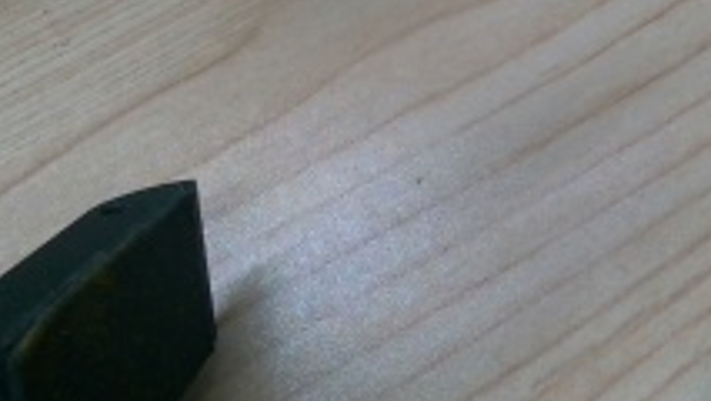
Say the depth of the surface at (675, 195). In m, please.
0.105
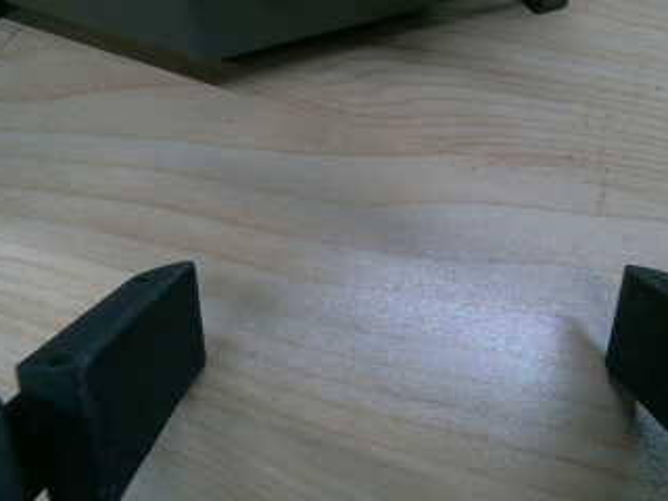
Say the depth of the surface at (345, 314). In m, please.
0.090
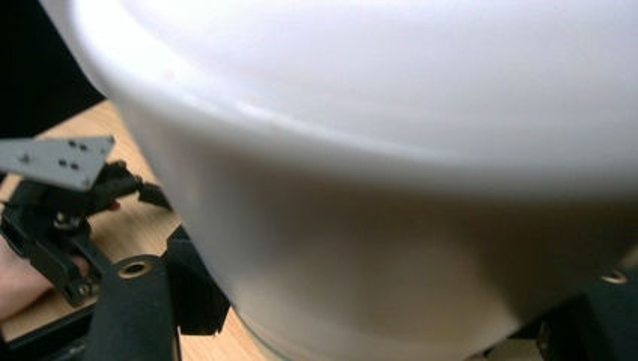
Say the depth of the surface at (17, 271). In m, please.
0.235
